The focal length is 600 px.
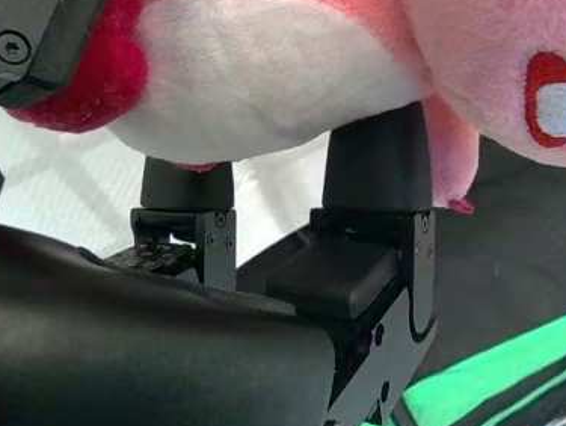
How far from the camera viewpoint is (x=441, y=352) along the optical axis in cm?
70.9

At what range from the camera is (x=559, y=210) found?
76.5 centimetres

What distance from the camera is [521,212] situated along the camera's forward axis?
769 millimetres

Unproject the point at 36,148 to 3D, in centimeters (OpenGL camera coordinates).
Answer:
(-11.6, 3.1, -29.4)

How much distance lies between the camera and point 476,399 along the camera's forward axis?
0.82 m

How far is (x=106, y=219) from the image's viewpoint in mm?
354

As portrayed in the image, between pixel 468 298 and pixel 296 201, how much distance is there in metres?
0.39

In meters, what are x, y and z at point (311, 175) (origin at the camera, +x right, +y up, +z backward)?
(0.020, 0.026, -0.411)

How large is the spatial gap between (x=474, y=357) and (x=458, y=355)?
2.0 centimetres

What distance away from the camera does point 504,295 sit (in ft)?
2.39

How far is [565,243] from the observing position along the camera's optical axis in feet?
2.45

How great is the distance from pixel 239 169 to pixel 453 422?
0.63 metres

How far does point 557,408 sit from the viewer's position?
1.08 metres

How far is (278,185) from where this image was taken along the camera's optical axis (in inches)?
15.85

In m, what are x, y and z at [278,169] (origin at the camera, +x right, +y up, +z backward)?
(-0.002, 0.028, -0.390)
